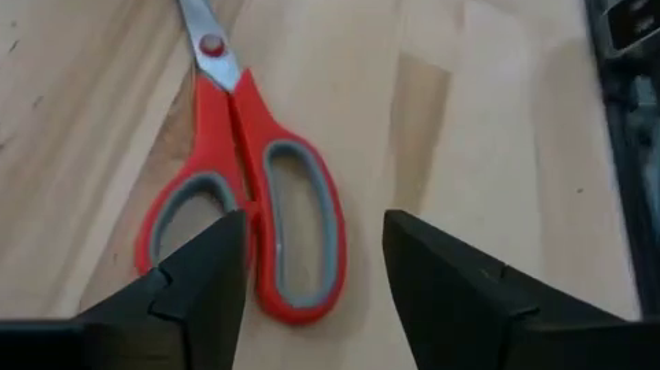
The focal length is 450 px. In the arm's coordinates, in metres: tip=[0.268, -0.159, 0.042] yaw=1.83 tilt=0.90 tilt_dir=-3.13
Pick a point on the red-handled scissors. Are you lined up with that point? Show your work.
Red-handled scissors: at (244, 185)
Spot straight below the gripper: (264, 284)
Gap right in the image: about -0.008 m
Gap up in the image: about 0.038 m
Image right, in the arm's axes = (cos(yaw), sin(yaw)) = (cos(1.83), sin(1.83)) = (-0.256, 0.967)
Image up, in the arm's axes = (-sin(yaw), cos(yaw)) = (-0.967, -0.256)
Move = gap right * image right + gap up * image up = -0.008 * (-0.256, 0.967) + 0.038 * (-0.967, -0.256) = (-0.035, -0.017) m
Target = tip + move = (0.268, -0.159) + (-0.035, -0.017) = (0.233, -0.176) m
Distance to move = sqrt((-0.035)^2 + (-0.017)^2) = 0.039 m
Lined up (within 0.02 m)? 0.039 >= 0.02, so no
